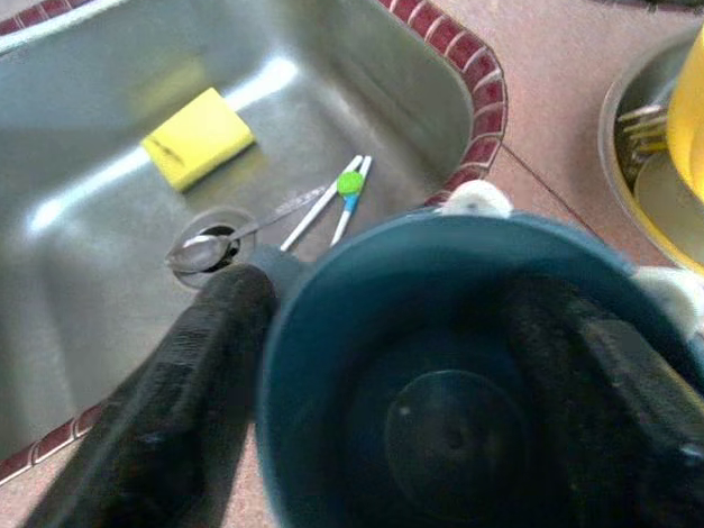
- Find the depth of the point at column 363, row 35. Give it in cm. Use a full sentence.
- The point at column 363, row 35 has a depth from the camera of 33.9cm.
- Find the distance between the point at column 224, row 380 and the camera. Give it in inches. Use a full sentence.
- The distance between the lens and the point at column 224, row 380 is 2.6in.
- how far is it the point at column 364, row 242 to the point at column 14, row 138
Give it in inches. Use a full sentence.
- The distance from the point at column 364, row 242 to the point at column 14, row 138 is 17.5in.
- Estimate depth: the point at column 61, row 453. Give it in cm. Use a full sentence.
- The point at column 61, row 453 has a depth from the camera of 19.1cm.
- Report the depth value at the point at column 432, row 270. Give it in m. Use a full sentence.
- From the viewpoint of this photo, the point at column 432, row 270 is 0.105m away.
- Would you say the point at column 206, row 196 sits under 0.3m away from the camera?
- No
